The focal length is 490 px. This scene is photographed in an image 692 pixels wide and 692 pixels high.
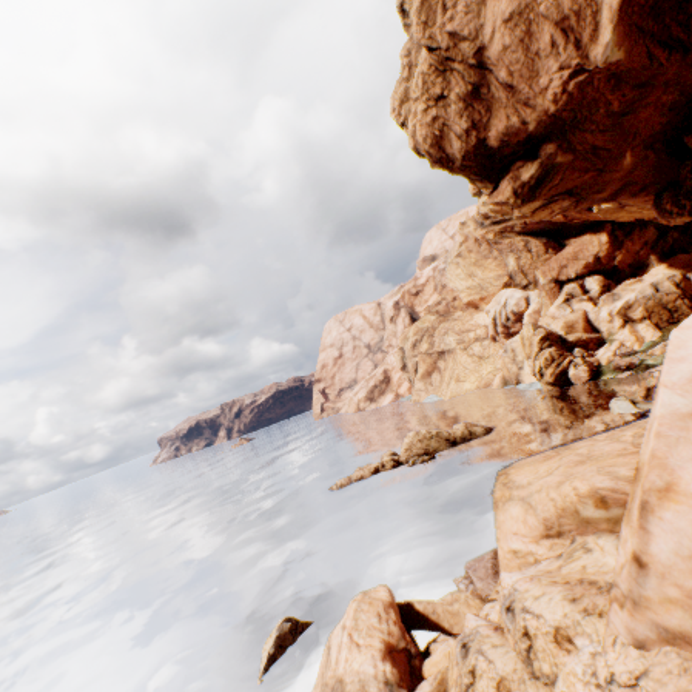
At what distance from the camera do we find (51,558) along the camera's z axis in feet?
220

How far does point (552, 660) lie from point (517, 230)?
78.6 m

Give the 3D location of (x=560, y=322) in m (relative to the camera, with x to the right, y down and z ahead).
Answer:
(26.29, -2.38, 64.47)

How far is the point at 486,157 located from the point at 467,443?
84.4 feet

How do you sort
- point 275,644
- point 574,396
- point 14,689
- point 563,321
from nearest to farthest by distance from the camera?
1. point 275,644
2. point 14,689
3. point 574,396
4. point 563,321

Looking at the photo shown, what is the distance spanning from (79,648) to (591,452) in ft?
114

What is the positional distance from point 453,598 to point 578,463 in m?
5.14

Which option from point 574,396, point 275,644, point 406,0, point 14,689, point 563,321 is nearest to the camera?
point 275,644

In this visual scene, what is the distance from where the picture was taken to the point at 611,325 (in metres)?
61.1

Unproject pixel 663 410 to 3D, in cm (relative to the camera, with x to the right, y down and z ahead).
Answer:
(332, 73, 547)

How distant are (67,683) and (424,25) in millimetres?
45368

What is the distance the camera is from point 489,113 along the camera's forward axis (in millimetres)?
34037

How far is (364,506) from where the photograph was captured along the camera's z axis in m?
39.4

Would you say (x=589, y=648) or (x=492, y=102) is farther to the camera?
(x=492, y=102)

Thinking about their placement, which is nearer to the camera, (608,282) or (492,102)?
(492,102)

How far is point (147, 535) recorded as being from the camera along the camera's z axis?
59.0 m

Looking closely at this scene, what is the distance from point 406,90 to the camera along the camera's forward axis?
4072 cm

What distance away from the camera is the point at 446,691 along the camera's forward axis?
8.53 meters

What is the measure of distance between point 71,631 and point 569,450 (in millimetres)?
38870

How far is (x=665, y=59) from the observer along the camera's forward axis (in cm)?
2789

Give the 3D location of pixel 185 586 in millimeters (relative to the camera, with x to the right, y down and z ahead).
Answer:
(-12118, 18202, 34564)

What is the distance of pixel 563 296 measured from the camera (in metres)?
67.1

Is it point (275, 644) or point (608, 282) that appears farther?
point (608, 282)
